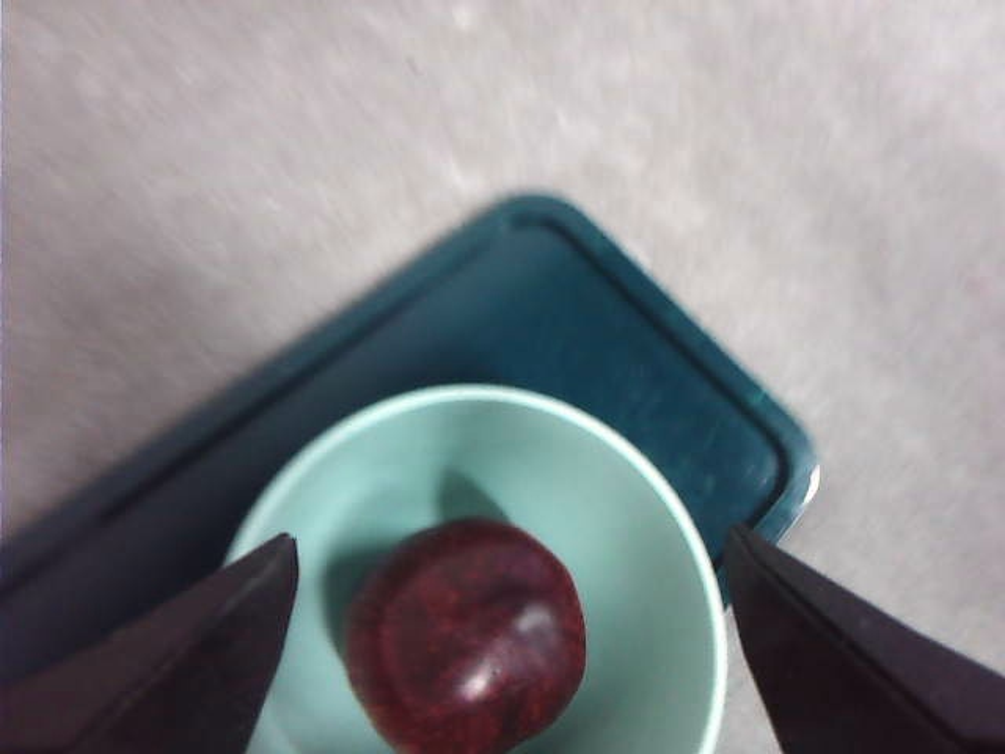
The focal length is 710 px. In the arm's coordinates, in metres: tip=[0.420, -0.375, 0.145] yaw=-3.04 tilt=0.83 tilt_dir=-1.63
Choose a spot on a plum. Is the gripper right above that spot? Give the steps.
Plum: pixel (467, 636)
Spot straight below the gripper: (480, 601)
Error right in the picture ≈ -0.003 m
Error up in the picture ≈ -0.008 m
Picture right, in the arm's axes = (cos(yaw), sin(yaw)) = (cos(-3.04), sin(-3.04)) = (-0.995, -0.101)
Picture up, in the arm's axes = (-sin(yaw), cos(yaw)) = (0.101, -0.995)
Move = error right × picture right + error up × picture up = -0.003 × (-0.995, -0.101) + (-0.008) × (0.101, -0.995) = (0.002, 0.008) m
New position = tip + move = (0.420, -0.375) + (0.002, 0.008) = (0.422, -0.367) m
Distance to move = √(0.002² + 0.008²) = 0.008 m
Lined up (within 0.02 m)? 0.008 < 0.02, so yes
